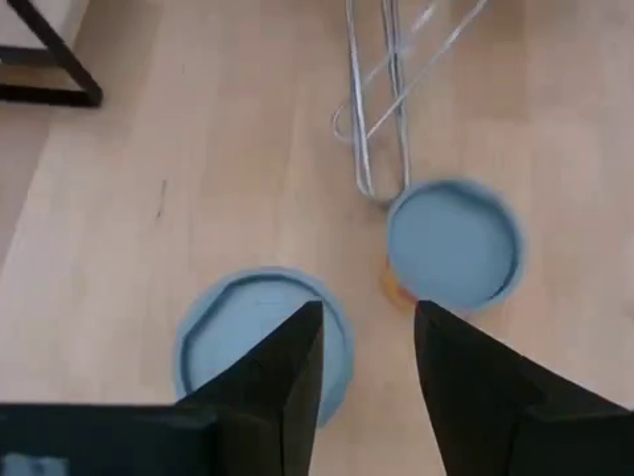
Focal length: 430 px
### How far off is the short blue-topped metal can @ (234, 327) from whoever took this picture? No need to be exact.
Roughly 157 mm

### Give the depth of pixel (606, 111) relative to the camera. No need to be exact.
Roughly 251 mm

### Work out how far pixel (602, 130) is from the camera's viewpoint. No need to be exact.
Roughly 247 mm

### Next, the distance between pixel (149, 397) and the short blue-topped metal can @ (234, 327). No need to be exact.
Roughly 77 mm

### How much is the distance from pixel (24, 160) to pixel (602, 130)? No need to be exact.
Roughly 335 mm

### Of pixel (209, 21) and pixel (149, 397), which has the smaller depth?
Pixel (149, 397)

### How far off is pixel (396, 362) from pixel (606, 111)? No need to be exact.
Roughly 198 mm

